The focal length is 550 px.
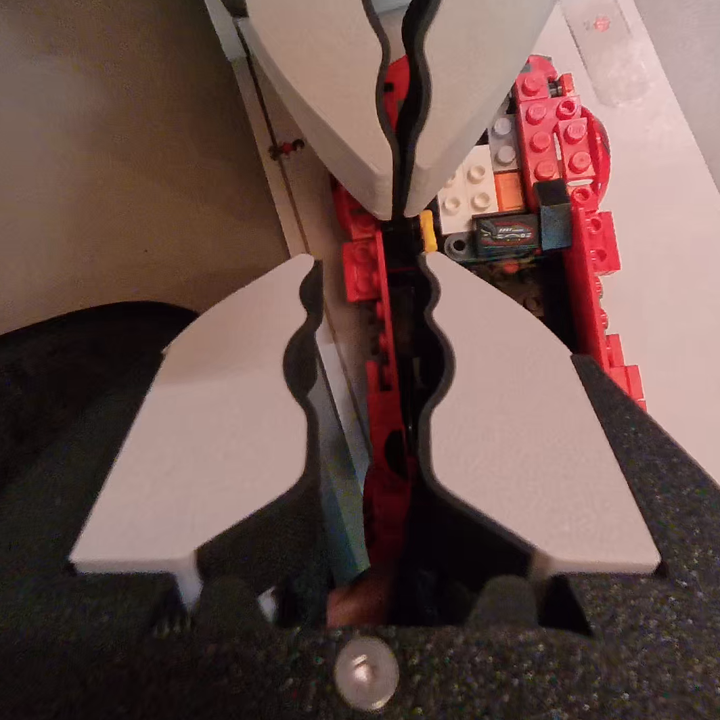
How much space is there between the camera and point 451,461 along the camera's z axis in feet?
0.25

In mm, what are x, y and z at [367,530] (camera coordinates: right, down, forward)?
(2, 39, 135)

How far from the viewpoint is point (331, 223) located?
163mm

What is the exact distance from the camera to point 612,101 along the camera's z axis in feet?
0.51

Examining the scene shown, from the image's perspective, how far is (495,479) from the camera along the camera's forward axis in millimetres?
74

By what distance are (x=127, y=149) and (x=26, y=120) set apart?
0.121 ft

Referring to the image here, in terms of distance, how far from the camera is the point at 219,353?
0.311 feet

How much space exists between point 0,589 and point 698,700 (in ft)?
0.23

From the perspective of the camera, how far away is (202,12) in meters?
0.17

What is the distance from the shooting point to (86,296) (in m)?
0.17

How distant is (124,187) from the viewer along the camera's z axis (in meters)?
0.17

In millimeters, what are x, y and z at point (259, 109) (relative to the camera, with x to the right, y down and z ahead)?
(-32, -80, 166)

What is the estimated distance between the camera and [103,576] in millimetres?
66

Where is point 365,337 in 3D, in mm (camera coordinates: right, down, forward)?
(2, -8, 161)
